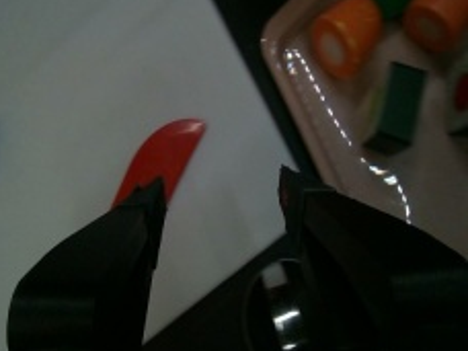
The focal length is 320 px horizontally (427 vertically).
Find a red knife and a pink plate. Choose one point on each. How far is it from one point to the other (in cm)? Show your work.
Red knife: at (159, 159), depth ≈ 24.9 cm
Pink plate: at (343, 83), depth ≈ 23.5 cm
Difference in the image plane ≈ 14.3 cm
Depth difference = 24.9 - 23.5 = 1.4 cm
Straight-line distance = sqrt(difference in the image plane^2 + depth difference^2) = sqrt(14.3^2 + 1.4^2) = 14.4 cm
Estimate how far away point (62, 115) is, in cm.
26.9
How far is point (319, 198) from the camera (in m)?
0.11
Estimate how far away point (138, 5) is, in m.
0.27
